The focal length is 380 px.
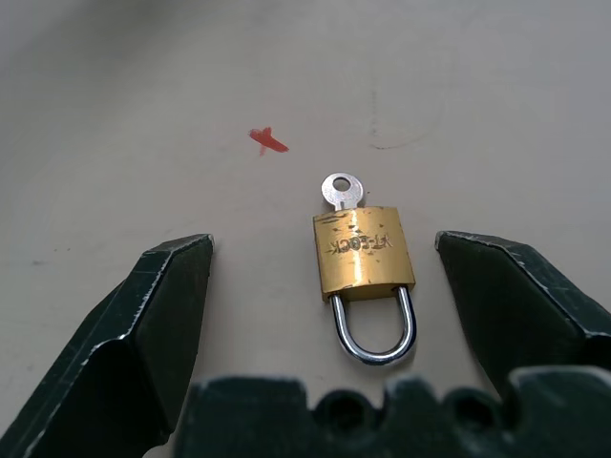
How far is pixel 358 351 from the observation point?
0.086 metres

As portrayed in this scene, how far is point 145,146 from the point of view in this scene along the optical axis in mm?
128

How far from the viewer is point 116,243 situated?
109 mm

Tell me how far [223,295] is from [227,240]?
0.017 meters

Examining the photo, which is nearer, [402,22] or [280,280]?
[280,280]

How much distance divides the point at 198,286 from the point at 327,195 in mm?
46

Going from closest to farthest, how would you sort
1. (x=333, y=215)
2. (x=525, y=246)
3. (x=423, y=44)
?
(x=525, y=246)
(x=333, y=215)
(x=423, y=44)

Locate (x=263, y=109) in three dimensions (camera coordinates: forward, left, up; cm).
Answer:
(13.6, 1.3, 4.3)

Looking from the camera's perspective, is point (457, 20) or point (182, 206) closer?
point (182, 206)

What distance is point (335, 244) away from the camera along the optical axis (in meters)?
0.096

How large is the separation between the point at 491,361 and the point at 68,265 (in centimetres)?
10.9

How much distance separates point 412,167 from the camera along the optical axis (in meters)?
0.121

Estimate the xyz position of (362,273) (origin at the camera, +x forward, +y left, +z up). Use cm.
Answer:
(9.0, -1.5, -1.1)

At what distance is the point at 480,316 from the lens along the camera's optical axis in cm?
8.0

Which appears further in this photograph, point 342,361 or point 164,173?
point 164,173

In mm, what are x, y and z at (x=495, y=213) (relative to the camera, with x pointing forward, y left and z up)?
(110, -58, 5)

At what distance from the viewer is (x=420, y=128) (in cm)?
12.9

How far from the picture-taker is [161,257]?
2.88 inches

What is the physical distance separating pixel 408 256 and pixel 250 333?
45 mm

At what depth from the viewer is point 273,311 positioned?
0.098 metres

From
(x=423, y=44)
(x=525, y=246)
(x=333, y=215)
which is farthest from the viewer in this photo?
(x=423, y=44)

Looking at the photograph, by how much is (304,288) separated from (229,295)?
0.020 m

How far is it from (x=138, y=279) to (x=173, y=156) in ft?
0.225
